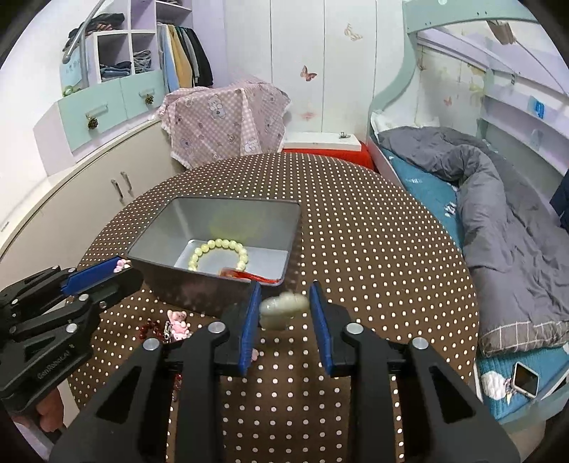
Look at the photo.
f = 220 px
Measure the straight-line distance from point <160, 140> to point <189, 376>. Use mm.
=> approximately 1209 millimeters
Compare point <405, 184> with point <329, 313>: which one is closer to the camera?
=> point <329, 313>
Tell me the distance from the viewpoint to point <320, 72>. Use mm.
=> approximately 1312 millimeters
Is it more than 200 millimeters from the camera to point <260, 364>? Reply YES or NO.
=> NO
I'd like the distance from the camera to point <446, 172>. Use mm.
=> approximately 891 millimeters
In this image, which is closer: point <160, 140> or point <189, 376>?
=> point <189, 376>
